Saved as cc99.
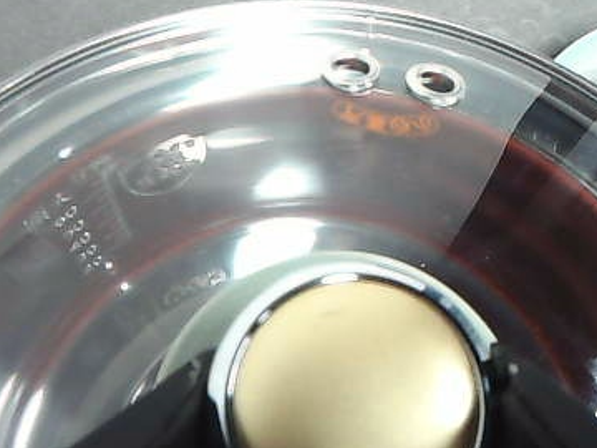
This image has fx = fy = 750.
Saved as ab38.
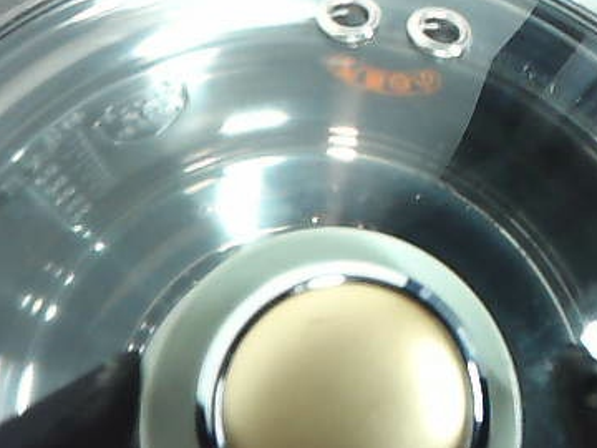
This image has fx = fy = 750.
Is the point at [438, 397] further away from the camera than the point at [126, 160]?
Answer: no
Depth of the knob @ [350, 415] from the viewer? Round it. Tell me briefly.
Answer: Estimated at 12 centimeters.
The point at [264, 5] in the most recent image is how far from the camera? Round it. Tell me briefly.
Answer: I'd say 20 centimeters.
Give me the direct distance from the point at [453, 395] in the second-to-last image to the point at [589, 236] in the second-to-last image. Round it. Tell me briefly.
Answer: Approximately 11 centimeters.
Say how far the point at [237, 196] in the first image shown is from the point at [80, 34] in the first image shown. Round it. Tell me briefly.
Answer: The distance is about 19 centimeters.
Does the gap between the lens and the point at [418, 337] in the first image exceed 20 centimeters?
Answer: no
